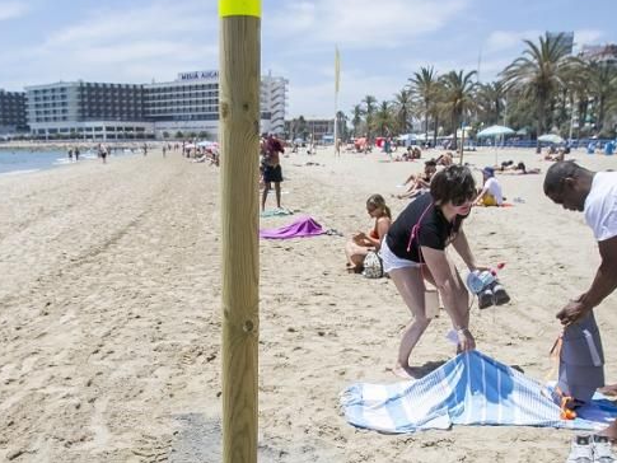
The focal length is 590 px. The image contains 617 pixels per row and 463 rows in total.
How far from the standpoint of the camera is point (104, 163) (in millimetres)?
49289

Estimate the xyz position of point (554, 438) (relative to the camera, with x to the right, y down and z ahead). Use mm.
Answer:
(1381, 1182, 3357)

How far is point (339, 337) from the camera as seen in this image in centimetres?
506

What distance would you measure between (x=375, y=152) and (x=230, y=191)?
5428 cm

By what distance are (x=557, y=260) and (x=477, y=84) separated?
50.4 meters

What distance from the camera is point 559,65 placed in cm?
4529

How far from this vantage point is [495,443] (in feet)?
10.8

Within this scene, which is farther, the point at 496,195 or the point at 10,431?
the point at 496,195

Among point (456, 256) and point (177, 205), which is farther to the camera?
point (177, 205)

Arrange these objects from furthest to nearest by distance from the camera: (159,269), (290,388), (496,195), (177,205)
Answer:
1. (177,205)
2. (496,195)
3. (159,269)
4. (290,388)

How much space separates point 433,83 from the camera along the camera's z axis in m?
56.7

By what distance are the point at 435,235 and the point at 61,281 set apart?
486cm

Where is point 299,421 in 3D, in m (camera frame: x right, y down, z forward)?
(-0.06, 1.18, 3.53)

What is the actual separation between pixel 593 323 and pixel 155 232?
838cm

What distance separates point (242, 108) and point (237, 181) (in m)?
0.25

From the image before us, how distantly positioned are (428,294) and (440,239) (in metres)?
1.18

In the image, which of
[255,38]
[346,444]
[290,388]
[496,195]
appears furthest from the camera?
[496,195]

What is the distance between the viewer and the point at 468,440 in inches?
130

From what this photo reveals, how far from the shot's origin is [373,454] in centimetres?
315

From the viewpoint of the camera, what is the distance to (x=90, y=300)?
19.9 ft

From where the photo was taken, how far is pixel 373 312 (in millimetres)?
5809

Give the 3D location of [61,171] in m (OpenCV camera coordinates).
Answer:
(-16.82, -4.03, 39.10)

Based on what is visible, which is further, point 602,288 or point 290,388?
point 290,388
